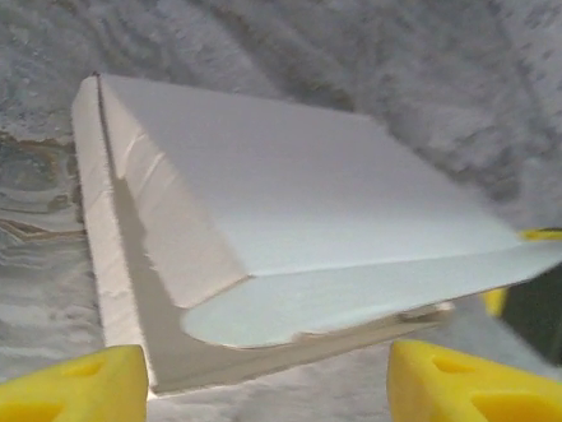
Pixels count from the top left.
What's the camera depth reading for point (142, 61)?
a: 12.4 centimeters
b: 38.5 centimeters
c: 26.4 centimeters
d: 18.1 centimeters
Answer:
c: 26.4 centimeters
I'm checking: point (111, 296) further than 10 centimeters from the camera?
a: Yes
b: No
Answer:
a: Yes
Point (41, 73) — depth?
a: 44.1 centimeters
b: 22.3 centimeters
Answer:
b: 22.3 centimeters
Seen from the camera, which is farther off, point (381, 149) or point (456, 379)?
a: point (456, 379)
b: point (381, 149)
Answer:
b: point (381, 149)
Which of point (525, 41) and point (230, 84) is at the front, depth-wise?
a: point (525, 41)
b: point (230, 84)
Answer:
b: point (230, 84)
